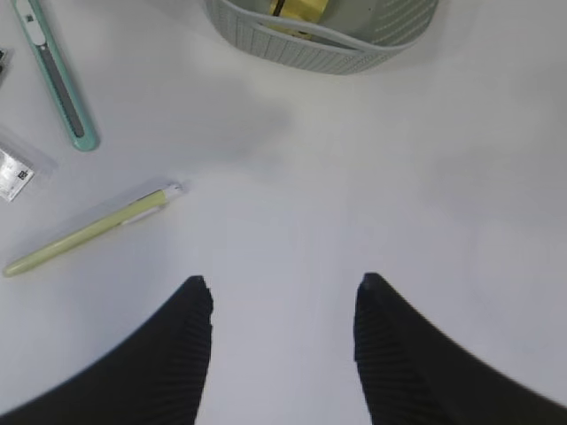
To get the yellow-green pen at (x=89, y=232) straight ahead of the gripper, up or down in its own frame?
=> Down.
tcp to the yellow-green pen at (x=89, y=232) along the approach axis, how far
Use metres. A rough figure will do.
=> Roughly 0.17 metres.
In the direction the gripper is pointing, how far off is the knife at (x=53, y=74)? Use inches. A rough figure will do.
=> Roughly 9 inches.
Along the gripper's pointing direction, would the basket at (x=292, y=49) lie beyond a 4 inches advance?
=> Yes.
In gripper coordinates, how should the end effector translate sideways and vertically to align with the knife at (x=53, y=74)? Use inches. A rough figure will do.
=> Left 6 inches, up 1 inch.
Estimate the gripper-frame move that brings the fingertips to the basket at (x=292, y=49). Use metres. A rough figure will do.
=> Right 0.01 metres, up 0.04 metres, forward 0.20 metres.
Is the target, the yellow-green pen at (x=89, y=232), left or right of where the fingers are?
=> Left.
